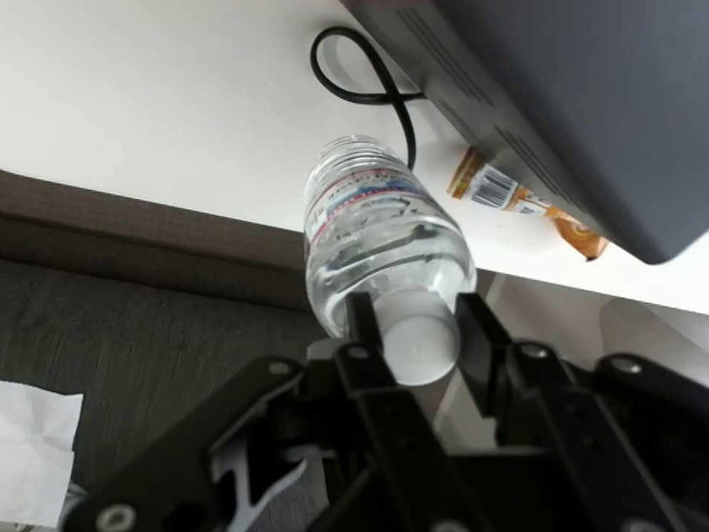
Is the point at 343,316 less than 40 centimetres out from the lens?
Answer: yes
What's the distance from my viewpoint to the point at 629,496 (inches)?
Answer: 3 inches
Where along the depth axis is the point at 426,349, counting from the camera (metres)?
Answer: 0.17 metres
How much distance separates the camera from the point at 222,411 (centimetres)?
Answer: 10 centimetres
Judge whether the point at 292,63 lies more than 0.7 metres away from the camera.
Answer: no
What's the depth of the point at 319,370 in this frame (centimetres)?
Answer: 13 centimetres
